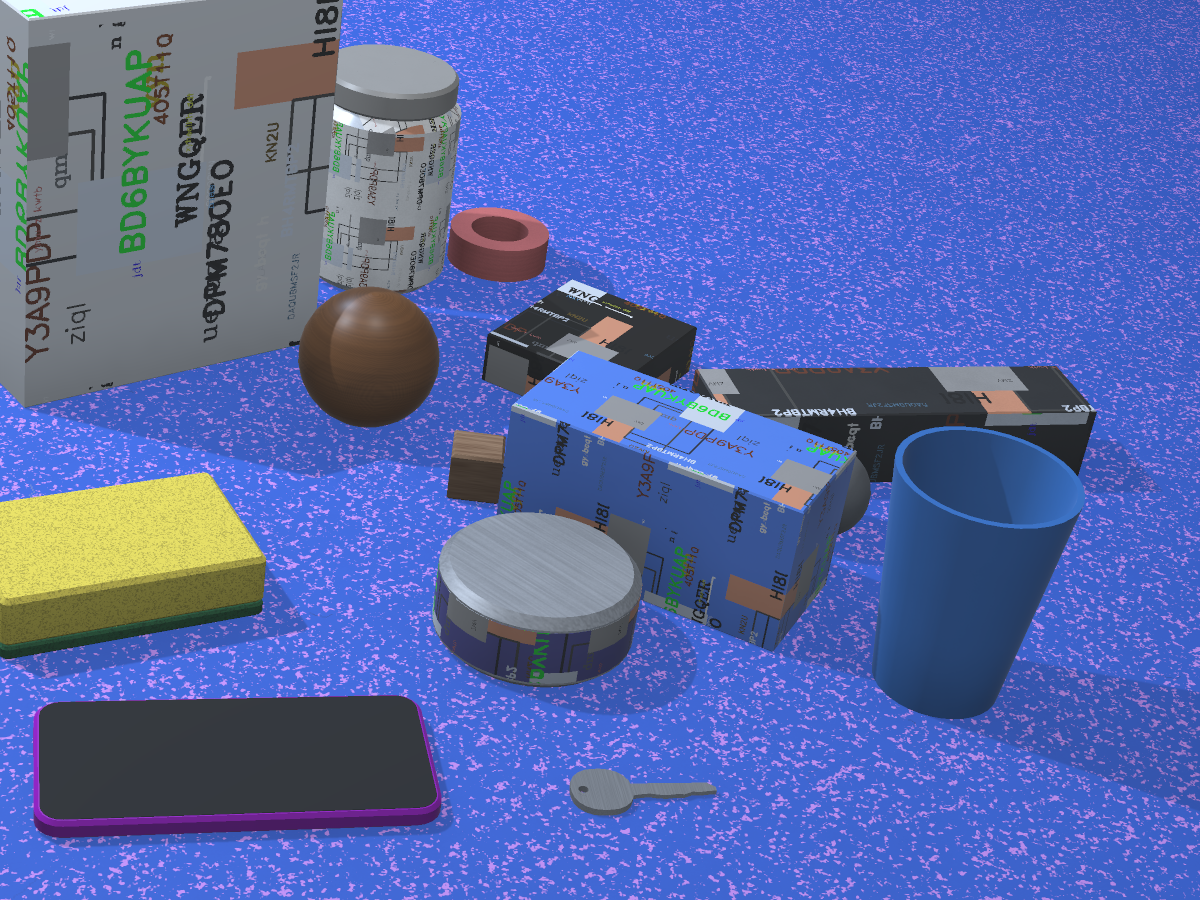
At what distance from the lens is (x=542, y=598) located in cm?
88.8

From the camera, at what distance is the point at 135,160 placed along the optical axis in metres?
0.996

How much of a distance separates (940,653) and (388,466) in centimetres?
28.0

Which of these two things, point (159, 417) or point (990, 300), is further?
point (990, 300)

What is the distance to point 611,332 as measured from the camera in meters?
1.114

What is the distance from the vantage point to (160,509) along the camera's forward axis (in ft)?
3.006

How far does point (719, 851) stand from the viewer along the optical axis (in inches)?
32.44

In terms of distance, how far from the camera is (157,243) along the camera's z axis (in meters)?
1.026

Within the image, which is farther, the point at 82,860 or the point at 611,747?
the point at 611,747

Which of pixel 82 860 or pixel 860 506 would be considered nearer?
pixel 82 860

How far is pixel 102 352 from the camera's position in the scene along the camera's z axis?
1036 millimetres

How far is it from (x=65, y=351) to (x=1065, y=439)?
0.487 metres

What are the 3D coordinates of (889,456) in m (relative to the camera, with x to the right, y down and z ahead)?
(0.141, 0.003, 1.070)

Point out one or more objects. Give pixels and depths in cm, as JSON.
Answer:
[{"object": "box", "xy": [588, 332], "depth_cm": 111.0}, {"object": "block", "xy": [476, 467], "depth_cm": 99.9}]

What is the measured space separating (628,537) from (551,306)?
0.216 meters

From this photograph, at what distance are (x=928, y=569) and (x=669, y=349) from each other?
0.884 ft

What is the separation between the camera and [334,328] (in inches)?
39.96

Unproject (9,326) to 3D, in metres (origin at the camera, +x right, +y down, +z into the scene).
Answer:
(-0.272, -0.057, 1.015)
